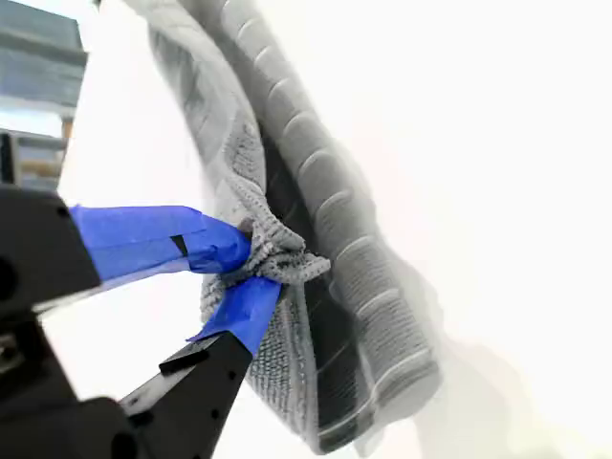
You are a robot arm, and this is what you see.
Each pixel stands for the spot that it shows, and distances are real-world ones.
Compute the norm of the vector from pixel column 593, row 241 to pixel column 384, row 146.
8.4cm

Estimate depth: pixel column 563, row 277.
13.4cm

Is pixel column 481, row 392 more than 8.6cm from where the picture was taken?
yep

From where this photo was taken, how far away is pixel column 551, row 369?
13.6cm

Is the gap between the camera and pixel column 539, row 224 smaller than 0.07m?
nope

